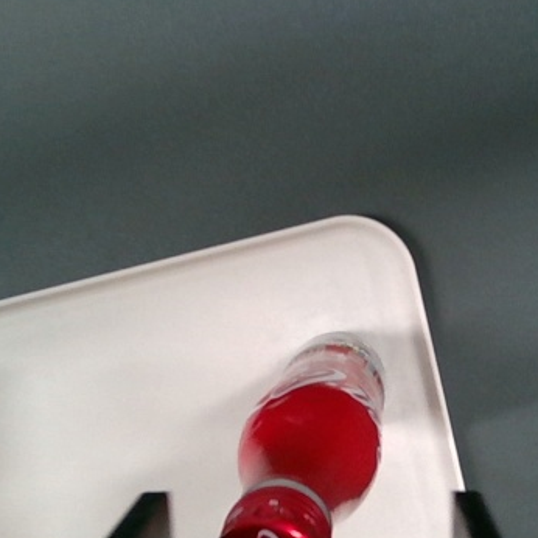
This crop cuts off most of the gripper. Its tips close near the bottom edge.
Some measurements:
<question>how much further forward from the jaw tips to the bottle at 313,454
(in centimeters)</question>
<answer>3.4</answer>
